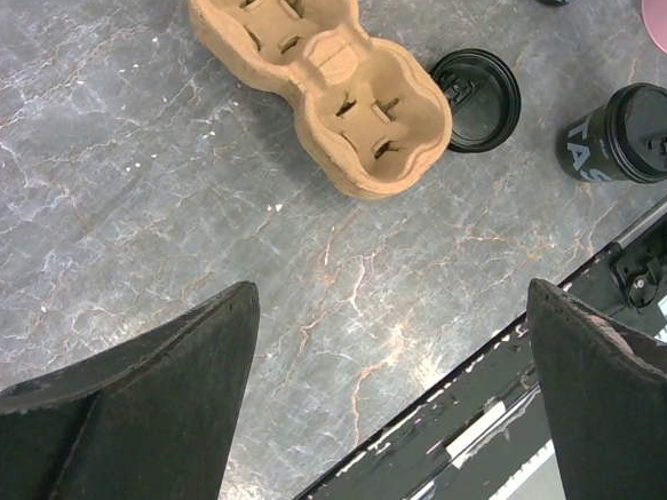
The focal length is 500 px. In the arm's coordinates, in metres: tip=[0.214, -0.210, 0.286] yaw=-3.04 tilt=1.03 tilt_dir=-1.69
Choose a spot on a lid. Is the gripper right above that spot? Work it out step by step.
Lid: pixel (475, 79)
Where the gripper would land: (278, 283)
Gap right in the image ≈ 0.171 m
Gap up in the image ≈ 0.186 m
Image right, in the arm's axes = (cos(yaw), sin(yaw)) = (cos(-3.04), sin(-3.04)) = (-0.995, -0.101)
Image up, in the arm's axes = (-sin(yaw), cos(yaw)) = (0.101, -0.995)
Move = gap right × image right + gap up × image up = 0.171 × (-0.995, -0.101) + 0.186 × (0.101, -0.995) = (-0.151, -0.202) m
New position = tip + move = (0.214, -0.210) + (-0.151, -0.202) = (0.063, -0.412) m
Length of the move = √((-0.151)² + (-0.202)²) = 0.252 m
Lined up (within 0.02 m)? 0.252 ≥ 0.02, so no
